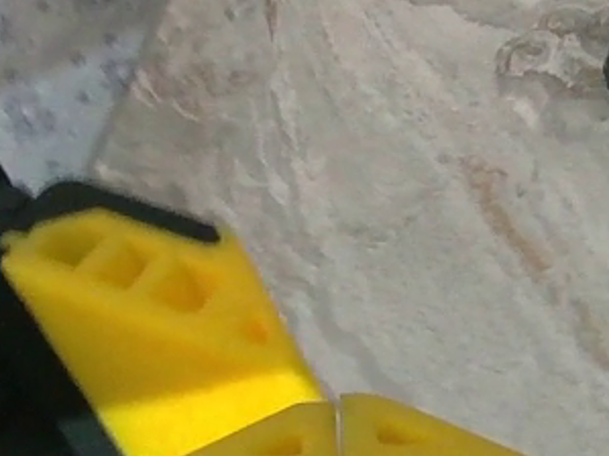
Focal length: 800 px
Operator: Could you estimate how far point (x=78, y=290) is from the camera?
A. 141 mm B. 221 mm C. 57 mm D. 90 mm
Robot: A
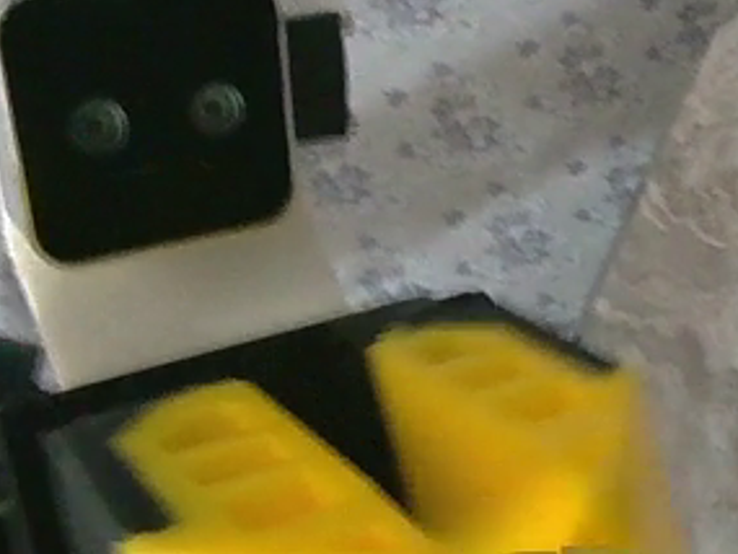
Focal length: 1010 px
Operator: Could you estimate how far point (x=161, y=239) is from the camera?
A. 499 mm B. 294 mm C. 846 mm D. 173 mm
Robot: D
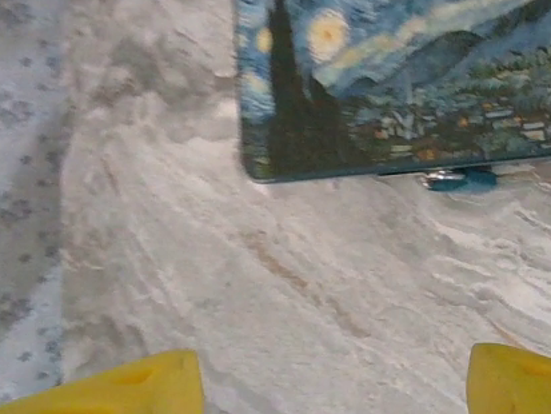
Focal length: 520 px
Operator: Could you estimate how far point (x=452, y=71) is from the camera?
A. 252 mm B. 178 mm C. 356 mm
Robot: B
